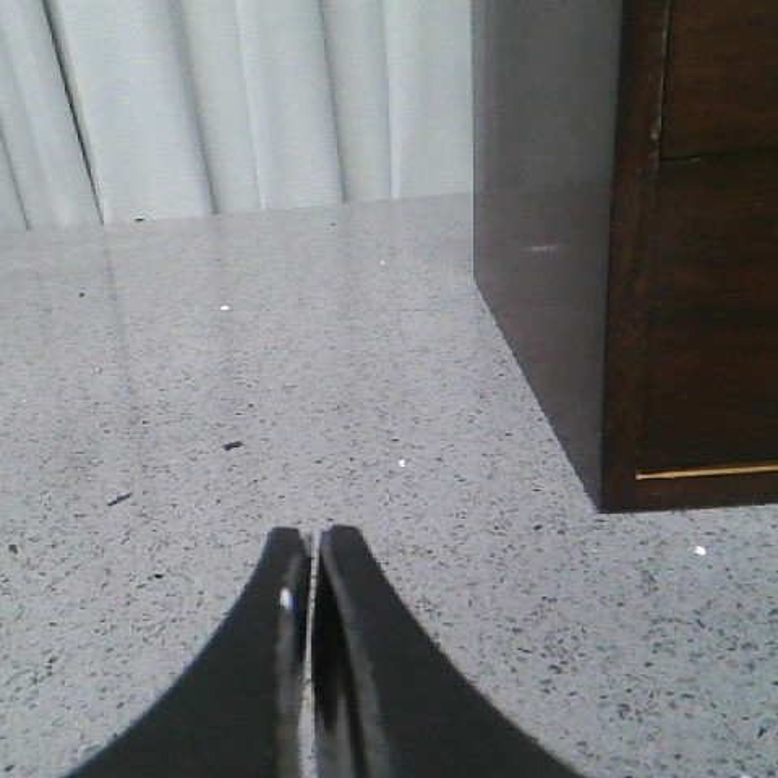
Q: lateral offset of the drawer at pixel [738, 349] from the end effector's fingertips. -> 13.2 centimeters right
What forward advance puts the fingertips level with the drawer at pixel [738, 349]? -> 13.2 centimeters
